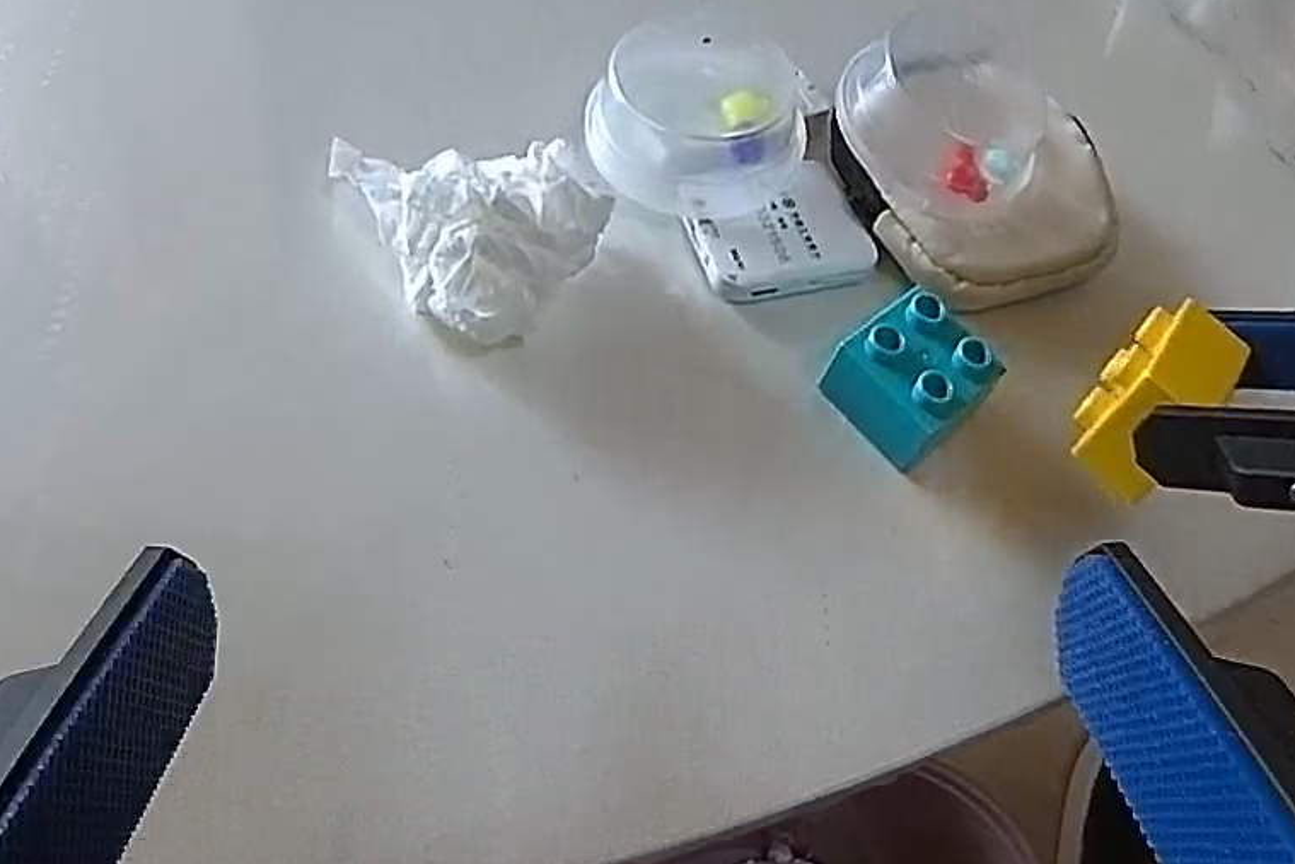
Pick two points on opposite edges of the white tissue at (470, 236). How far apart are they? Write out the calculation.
Actual size: about 4.0 cm
Edge pixels: (470, 162), (472, 341)
Size in pixels = sqrt((472 - 470)^2 + (341 - 162)^2) = 179 px
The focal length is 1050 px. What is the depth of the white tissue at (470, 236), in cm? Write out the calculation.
Distance = focal length * actual size / size in pixels = 1050 * 4.0 / 179 = 23.5 cm
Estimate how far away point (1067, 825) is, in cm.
59.8
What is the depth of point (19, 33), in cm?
28.7
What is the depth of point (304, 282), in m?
0.250
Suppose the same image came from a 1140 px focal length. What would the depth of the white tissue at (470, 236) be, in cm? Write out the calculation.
Distance = focal length * actual size / size in pixels = 1140 * 4.0 / 179 = 25.5 cm
